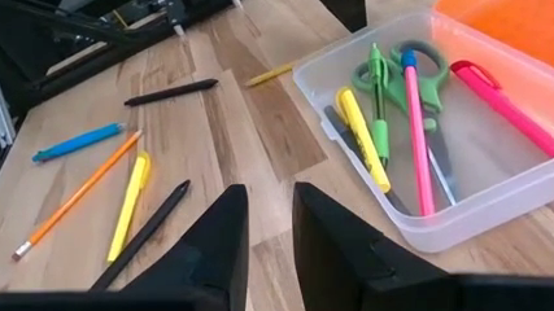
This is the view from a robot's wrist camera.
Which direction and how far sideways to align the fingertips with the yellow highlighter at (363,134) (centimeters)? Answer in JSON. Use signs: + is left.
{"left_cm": -9.0}
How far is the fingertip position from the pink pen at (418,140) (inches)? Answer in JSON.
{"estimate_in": 8.3}
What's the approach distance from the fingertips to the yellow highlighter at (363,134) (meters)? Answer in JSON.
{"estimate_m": 0.191}
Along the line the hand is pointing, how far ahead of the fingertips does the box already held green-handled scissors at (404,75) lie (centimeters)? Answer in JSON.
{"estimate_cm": 24.5}
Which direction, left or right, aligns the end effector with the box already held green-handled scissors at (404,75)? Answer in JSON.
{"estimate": "right"}
